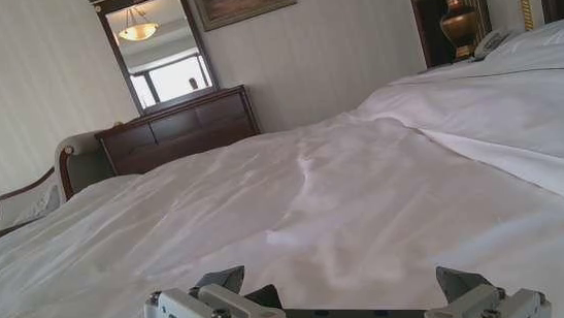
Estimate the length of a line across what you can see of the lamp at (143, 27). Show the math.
Real span ≈ 23.6 cm
Edges: (125, 22), (155, 31)
Apparent span = √((155 - 125)² + (31 - 22)²) = 31 px
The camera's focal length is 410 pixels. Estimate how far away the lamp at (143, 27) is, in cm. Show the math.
Depth = focal length · real span / apparent span = 410 · 23.6 / 31 = 312.1 cm
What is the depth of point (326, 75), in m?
3.505
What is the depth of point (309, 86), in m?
3.508
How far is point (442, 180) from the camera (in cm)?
46.2
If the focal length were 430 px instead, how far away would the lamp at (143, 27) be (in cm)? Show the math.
Depth = focal length · real span / apparent span = 430 · 23.6 / 31 = 327.4 cm
